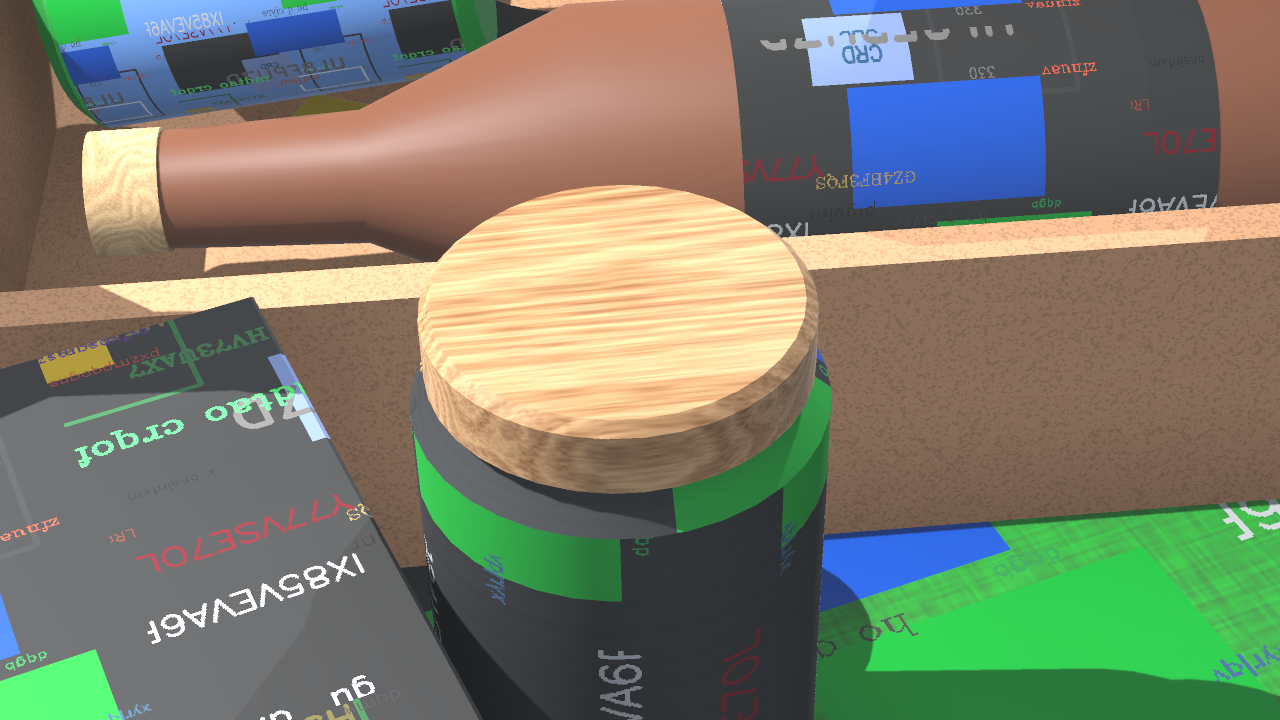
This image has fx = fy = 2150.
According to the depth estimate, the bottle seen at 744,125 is 48.3 cm from the camera.
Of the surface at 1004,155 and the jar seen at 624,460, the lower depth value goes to the jar seen at 624,460.
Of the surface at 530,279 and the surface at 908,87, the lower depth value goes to the surface at 530,279.
